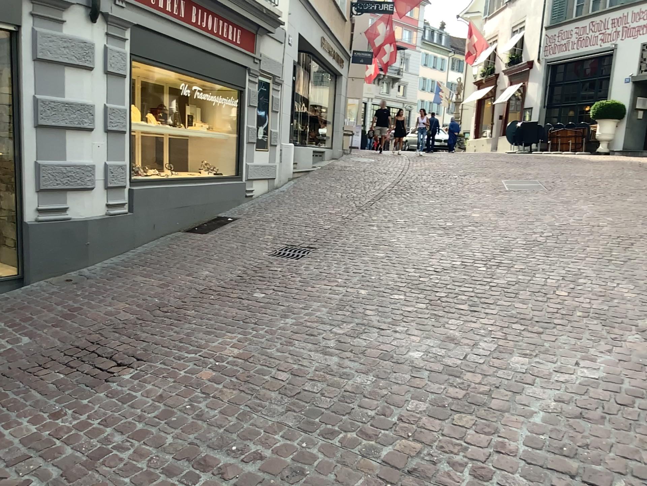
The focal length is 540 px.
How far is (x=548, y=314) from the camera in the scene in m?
3.86

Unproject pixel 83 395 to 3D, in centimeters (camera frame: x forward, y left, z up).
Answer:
(290, 126, -81)

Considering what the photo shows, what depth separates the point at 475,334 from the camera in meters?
3.47

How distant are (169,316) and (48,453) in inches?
65.3

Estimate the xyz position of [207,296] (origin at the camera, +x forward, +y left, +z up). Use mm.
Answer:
(4414, 909, -433)

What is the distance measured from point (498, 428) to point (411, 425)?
1.24 feet

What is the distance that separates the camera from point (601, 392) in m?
2.69

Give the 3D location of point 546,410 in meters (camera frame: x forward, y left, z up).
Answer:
(2.54, -1.07, -0.79)

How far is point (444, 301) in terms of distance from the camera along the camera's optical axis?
4.20 meters

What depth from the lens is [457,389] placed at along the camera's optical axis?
2750 mm

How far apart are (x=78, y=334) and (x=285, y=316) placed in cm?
143

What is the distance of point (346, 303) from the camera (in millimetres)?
4133

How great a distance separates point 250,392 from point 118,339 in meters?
1.27

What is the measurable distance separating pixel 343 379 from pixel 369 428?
0.47m

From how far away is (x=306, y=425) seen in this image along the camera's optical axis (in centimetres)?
250

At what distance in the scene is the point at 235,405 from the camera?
2.70 meters

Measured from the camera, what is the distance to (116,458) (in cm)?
231

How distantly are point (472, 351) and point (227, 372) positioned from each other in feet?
4.72
